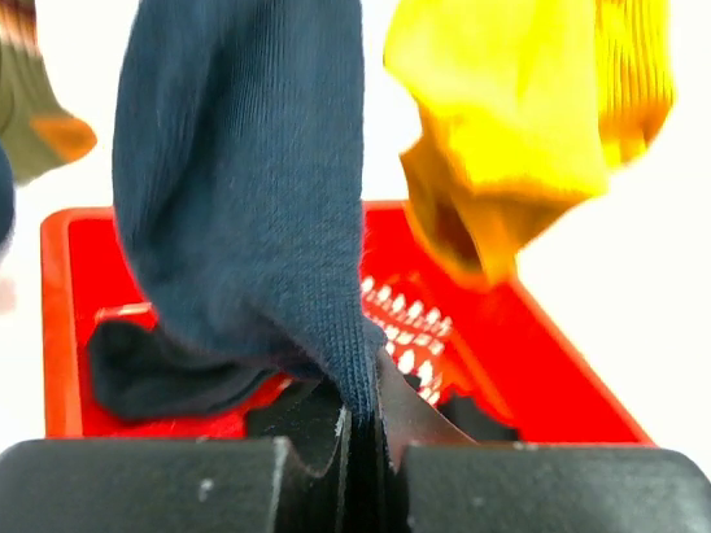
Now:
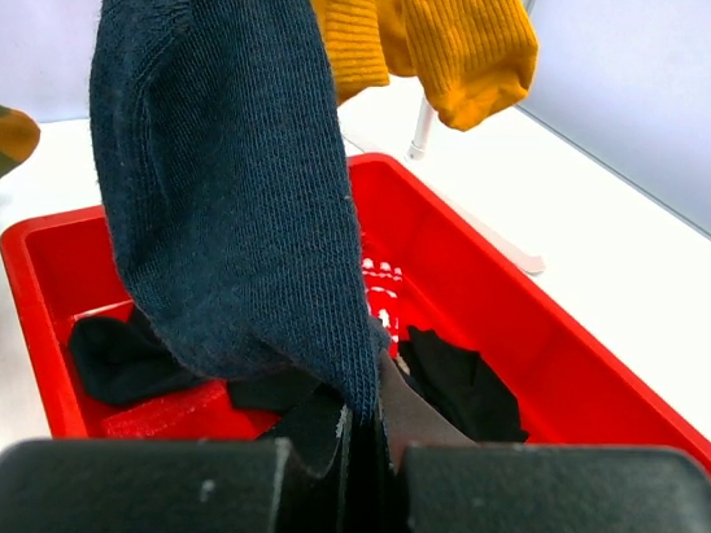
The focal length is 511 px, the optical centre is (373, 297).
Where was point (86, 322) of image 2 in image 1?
[111, 324]
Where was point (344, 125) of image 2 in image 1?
hidden
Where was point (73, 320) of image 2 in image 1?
[97, 320]
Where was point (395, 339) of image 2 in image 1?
[435, 395]
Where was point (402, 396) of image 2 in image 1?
on the gripper
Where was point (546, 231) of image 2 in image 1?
[603, 307]
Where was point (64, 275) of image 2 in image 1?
[99, 270]
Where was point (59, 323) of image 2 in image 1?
[81, 320]
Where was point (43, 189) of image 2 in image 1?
[98, 182]
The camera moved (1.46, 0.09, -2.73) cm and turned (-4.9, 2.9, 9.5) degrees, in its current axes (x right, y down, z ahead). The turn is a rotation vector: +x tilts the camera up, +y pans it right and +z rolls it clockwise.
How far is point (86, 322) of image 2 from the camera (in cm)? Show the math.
Match in image 1: (111, 324)
Lens distortion: small
Without the rotation = (111, 324) rotated by (4.9, -2.9, -9.5) degrees = (84, 327)
Disparity in y = 327 - 322 = 5 px, too small to triangulate
Depth ≈ 29.2 cm
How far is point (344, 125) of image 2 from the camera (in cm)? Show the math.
Match in image 1: hidden, so can't triangulate
Depth ≈ 59.5 cm
